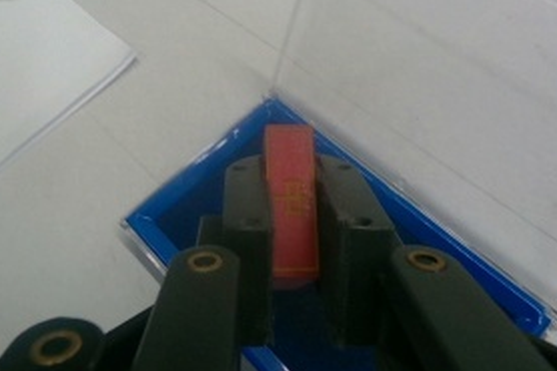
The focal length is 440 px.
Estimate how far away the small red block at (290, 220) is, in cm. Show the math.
True span ≈ 3.8 cm
Endpoints: (288, 124), (293, 285)
Apparent span = √((293 − 288)² + (285 − 124)²) = 161 px
Depth = focal length × true span ÷ apparent span = 440 × 3.8 ÷ 161 = 10.4 cm
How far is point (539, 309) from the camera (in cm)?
14.3
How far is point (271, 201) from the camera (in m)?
0.094
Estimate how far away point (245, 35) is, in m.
0.232
